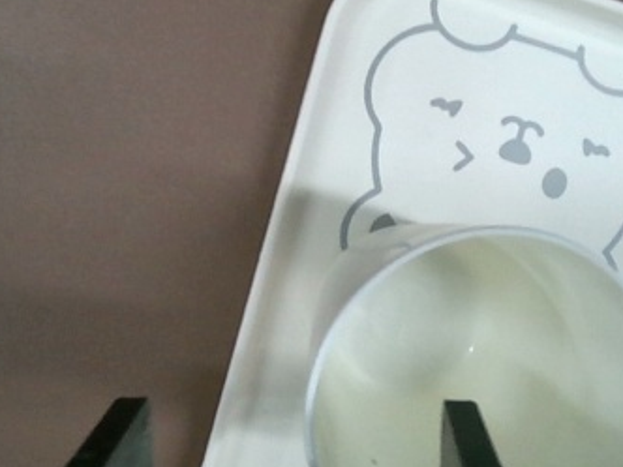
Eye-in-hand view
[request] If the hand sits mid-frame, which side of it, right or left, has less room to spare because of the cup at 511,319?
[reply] right
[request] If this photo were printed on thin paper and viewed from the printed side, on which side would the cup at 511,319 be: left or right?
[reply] right
